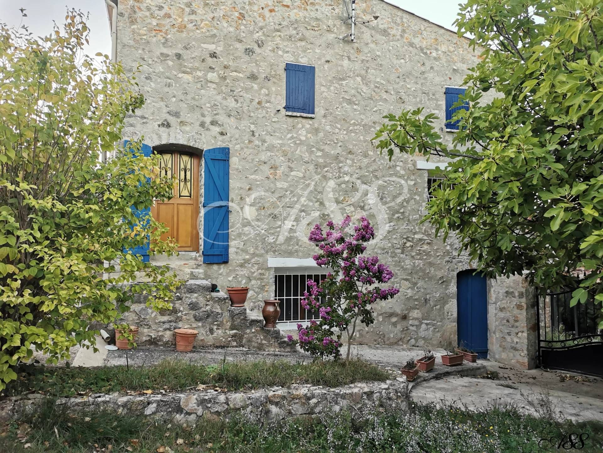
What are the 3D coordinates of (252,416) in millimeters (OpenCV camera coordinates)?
(-471, 1836, 4227)

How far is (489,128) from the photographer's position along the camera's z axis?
14.9ft

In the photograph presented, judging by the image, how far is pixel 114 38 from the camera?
23.2 ft

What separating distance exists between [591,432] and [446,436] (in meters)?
1.68

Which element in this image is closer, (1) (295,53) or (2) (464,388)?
(2) (464,388)

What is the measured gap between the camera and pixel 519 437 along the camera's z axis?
14.3ft

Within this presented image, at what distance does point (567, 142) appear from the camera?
13.4ft

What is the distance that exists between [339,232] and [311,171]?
2.23 meters

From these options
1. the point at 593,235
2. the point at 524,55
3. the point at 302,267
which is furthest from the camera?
the point at 302,267

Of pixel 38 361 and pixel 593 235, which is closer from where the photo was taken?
pixel 593 235

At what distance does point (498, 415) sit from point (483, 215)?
234 centimetres

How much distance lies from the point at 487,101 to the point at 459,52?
48.9 inches

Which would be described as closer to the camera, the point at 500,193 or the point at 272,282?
the point at 500,193

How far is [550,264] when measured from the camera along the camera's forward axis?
4832 mm

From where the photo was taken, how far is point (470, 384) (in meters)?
6.95

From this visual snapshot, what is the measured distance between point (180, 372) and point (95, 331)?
112 centimetres

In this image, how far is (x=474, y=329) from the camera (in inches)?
364

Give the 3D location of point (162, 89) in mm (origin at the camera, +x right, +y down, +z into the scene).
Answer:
(-2327, -2285, 7293)

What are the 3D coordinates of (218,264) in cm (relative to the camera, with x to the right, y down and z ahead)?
(-142, 65, 744)

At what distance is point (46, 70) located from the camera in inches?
138

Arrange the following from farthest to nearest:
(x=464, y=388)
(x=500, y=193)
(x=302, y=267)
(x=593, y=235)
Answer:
(x=302, y=267) > (x=464, y=388) > (x=500, y=193) > (x=593, y=235)

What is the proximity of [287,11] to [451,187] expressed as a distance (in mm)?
5097

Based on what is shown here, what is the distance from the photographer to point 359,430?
174 inches
